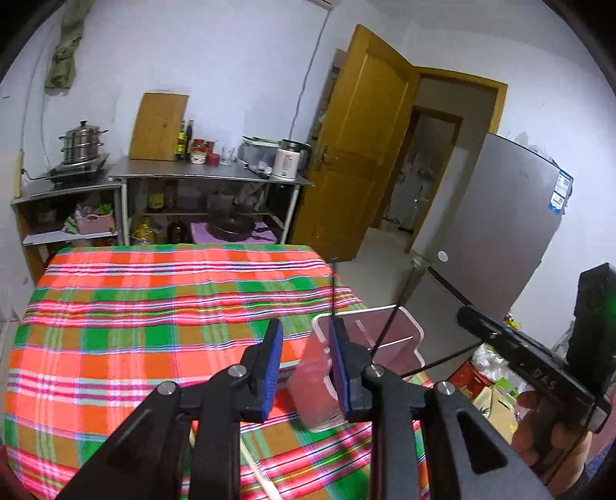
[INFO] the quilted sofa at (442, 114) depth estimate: not in the image
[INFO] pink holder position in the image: (400, 339)
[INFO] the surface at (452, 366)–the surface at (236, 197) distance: 1696 mm
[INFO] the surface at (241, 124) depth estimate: 1364 mm
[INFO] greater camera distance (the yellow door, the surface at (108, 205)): the yellow door
